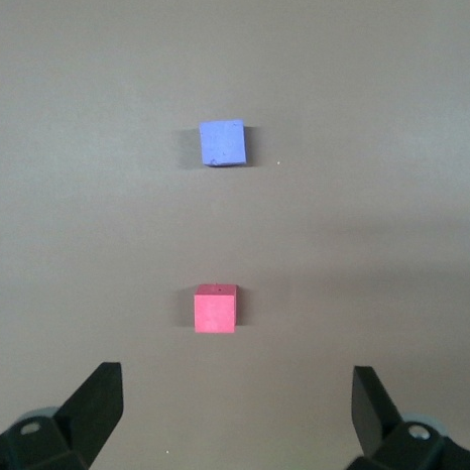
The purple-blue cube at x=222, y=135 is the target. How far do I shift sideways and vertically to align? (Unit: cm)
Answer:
left by 4.7 cm / up by 17.5 cm
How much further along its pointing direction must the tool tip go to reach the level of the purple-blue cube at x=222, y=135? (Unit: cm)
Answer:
roughly 40.2 cm
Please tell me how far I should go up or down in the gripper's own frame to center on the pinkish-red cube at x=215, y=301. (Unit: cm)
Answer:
down by 6.5 cm
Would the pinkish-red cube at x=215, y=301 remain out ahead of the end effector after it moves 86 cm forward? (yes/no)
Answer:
no
